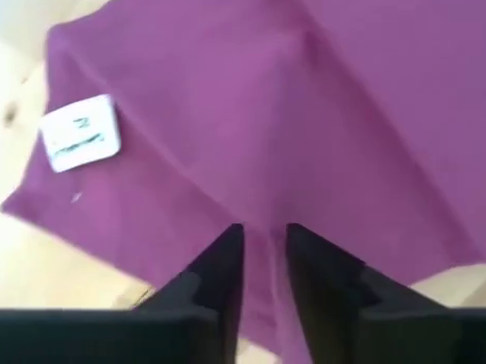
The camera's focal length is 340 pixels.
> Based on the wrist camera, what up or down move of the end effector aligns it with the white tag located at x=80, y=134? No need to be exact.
16 mm up in the wrist view.
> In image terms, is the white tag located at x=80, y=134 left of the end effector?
Yep
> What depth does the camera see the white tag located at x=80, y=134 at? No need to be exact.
Estimated at 184 mm.
